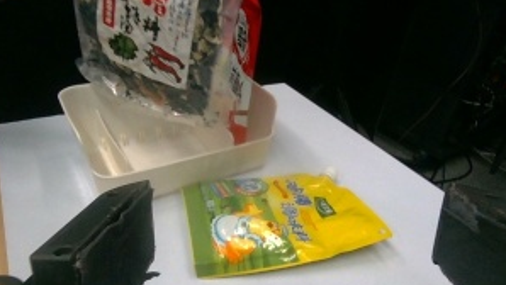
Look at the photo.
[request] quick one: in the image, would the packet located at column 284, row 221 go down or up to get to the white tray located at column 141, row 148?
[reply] Up
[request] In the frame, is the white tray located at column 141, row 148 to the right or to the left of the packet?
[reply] Left
